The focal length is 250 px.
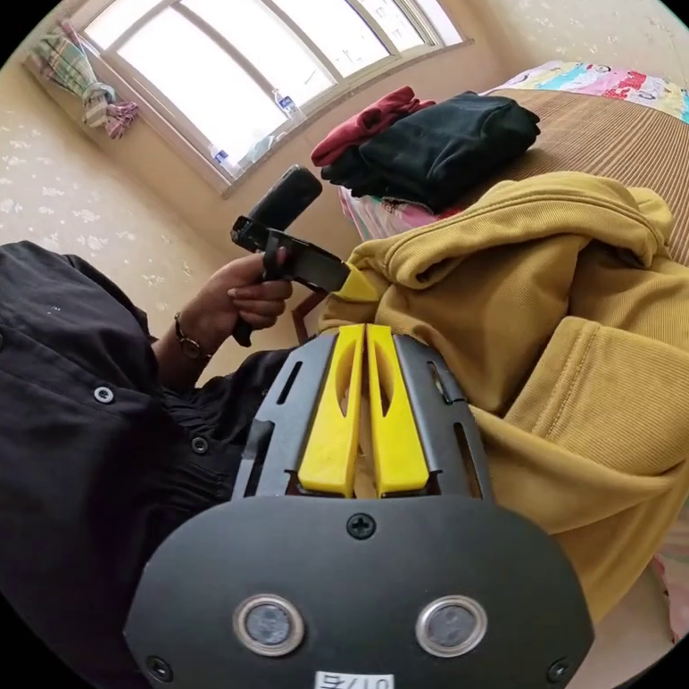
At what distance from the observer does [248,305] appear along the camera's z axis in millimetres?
229

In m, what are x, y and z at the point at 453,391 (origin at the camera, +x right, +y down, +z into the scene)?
(0.037, 0.016, 0.080)

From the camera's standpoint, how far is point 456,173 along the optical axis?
0.310 m

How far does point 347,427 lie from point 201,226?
1.461 metres

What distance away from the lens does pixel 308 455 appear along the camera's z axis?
66 millimetres

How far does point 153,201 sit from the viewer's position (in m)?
0.892

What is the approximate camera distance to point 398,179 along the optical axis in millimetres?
395

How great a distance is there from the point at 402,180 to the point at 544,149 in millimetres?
328

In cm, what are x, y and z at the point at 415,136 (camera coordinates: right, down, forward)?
(12.6, -38.6, 35.6)

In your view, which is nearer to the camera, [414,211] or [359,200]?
[414,211]

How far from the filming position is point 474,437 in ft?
0.222

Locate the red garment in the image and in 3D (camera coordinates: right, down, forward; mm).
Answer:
(365, 124), at (36, -461, 402)

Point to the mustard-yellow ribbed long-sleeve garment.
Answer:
(593, 361)

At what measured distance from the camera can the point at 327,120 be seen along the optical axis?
0.958m

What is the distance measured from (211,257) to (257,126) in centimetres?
75.1

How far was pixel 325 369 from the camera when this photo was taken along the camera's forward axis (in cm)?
9.4

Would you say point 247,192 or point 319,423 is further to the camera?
point 247,192

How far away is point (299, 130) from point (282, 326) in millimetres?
1042

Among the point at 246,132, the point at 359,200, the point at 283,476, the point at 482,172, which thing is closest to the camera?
the point at 283,476
